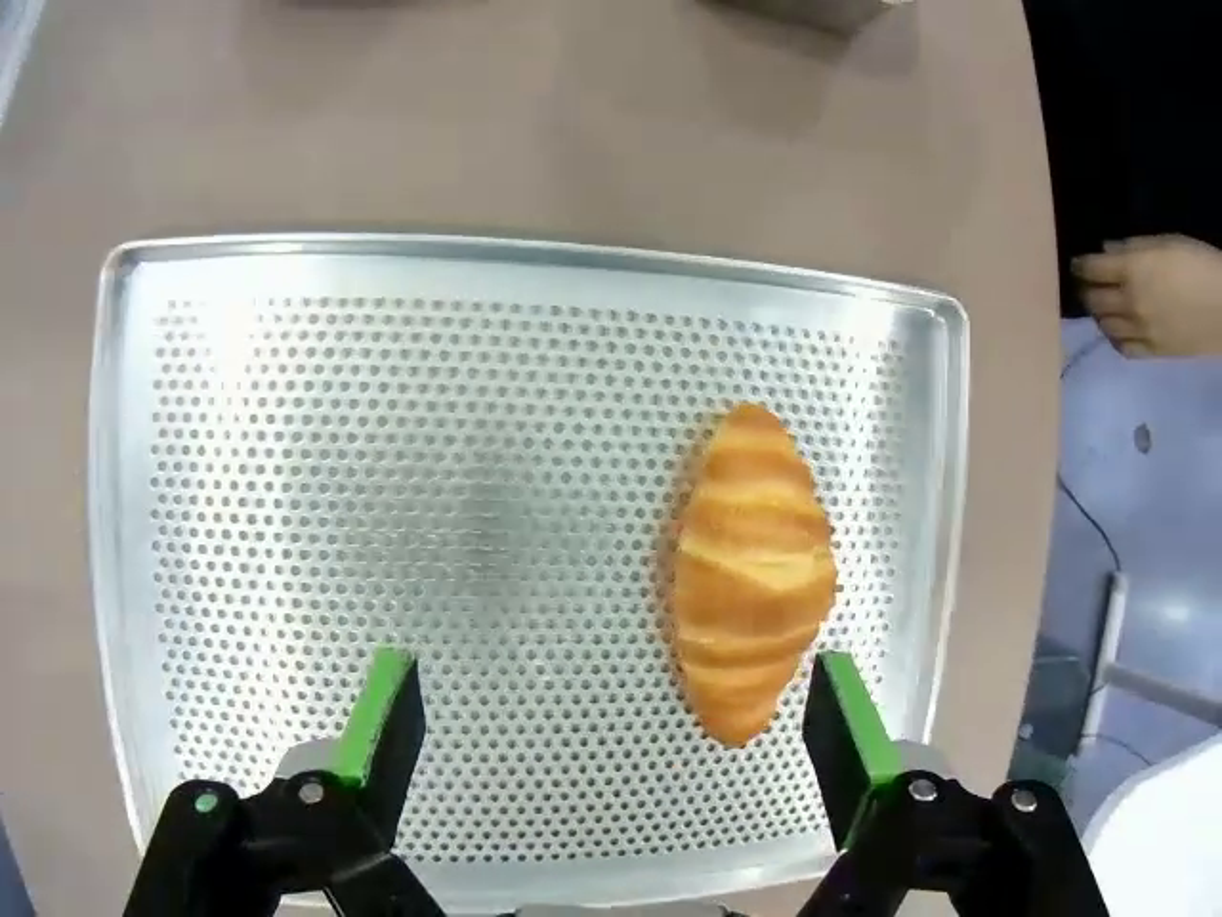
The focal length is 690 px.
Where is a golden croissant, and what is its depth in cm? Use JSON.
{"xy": [753, 570], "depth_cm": 25.4}
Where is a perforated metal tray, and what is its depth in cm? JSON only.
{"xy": [287, 478], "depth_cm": 26.6}
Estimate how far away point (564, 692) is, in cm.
29.2
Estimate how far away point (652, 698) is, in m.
0.300
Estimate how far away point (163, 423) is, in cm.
25.4
